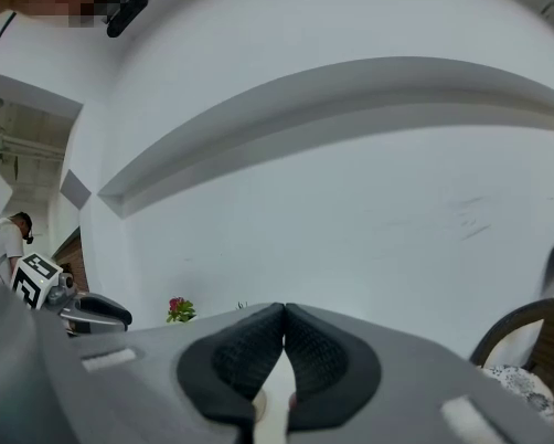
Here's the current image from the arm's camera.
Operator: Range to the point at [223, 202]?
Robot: Maybe 61 cm.
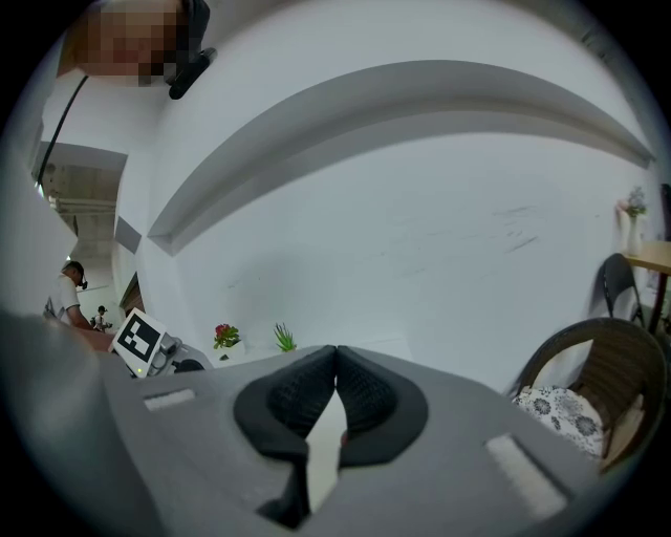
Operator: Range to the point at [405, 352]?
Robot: Maybe 38 cm.
